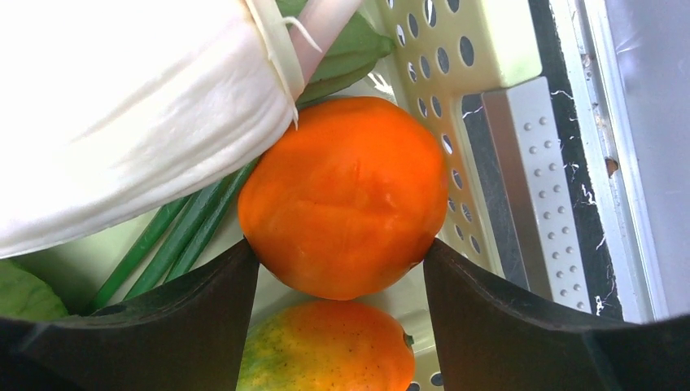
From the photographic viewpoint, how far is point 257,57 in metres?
0.09

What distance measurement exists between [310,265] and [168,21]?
80mm

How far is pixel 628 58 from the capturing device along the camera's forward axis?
18.8 cm

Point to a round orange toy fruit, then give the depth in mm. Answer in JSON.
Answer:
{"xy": [345, 178], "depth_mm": 110}

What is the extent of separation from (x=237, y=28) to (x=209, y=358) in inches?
3.33

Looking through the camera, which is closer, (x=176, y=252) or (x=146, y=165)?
(x=146, y=165)

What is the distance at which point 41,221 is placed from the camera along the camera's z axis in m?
0.09

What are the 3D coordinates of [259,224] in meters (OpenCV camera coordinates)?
(-0.029, 0.008, 0.119)

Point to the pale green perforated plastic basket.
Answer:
[456, 49]

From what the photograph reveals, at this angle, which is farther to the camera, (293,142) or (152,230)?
(152,230)

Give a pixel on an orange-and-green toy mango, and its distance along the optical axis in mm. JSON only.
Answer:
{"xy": [325, 355], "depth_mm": 148}

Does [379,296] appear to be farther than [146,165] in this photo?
Yes

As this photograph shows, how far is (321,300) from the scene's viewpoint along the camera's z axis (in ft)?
0.57

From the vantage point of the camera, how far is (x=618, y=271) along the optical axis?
0.662ft

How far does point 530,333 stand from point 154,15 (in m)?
0.10

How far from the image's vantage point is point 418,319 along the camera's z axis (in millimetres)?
194

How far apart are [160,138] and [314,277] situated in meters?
0.06

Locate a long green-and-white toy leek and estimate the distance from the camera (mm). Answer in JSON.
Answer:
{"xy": [122, 115], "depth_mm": 86}

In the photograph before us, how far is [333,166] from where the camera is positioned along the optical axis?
0.360ft

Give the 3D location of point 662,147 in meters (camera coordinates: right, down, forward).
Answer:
(0.180, -0.029, 0.198)

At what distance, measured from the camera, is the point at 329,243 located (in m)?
0.12
